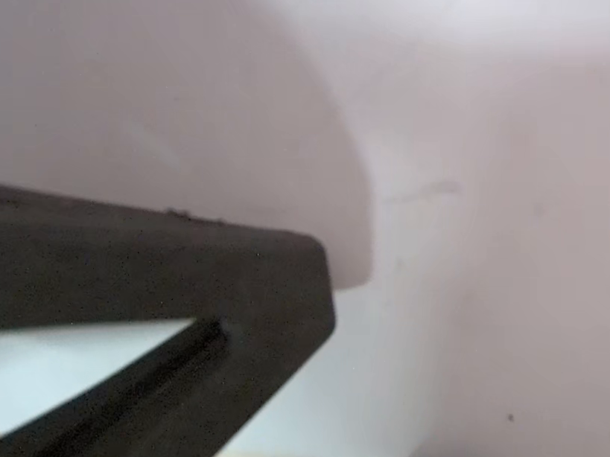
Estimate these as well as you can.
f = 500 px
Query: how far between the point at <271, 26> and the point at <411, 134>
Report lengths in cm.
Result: 2.8 cm
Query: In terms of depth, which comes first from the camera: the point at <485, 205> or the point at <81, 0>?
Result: the point at <485, 205>
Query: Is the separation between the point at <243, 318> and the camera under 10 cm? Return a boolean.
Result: true
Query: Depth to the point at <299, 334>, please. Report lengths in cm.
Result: 8.0 cm
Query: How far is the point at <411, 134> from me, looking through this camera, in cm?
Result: 7.7 cm
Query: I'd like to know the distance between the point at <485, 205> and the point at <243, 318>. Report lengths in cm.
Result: 3.8 cm
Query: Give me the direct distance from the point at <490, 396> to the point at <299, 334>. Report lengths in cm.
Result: 3.2 cm
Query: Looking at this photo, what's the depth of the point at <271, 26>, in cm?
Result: 8.5 cm
